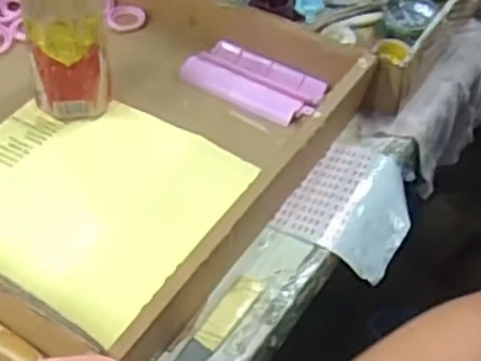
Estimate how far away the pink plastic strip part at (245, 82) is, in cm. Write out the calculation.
Opposite edges: (187, 58), (314, 111)
Physical size ≈ 12.2 cm
Size in the image = √((314 − 187)² + (111 − 58)²) = 138 px
Focal length ≈ 700 px
Distance from the camera = focal length × physical size / size in the image = 700 × 12.2 / 138 = 61.9 cm
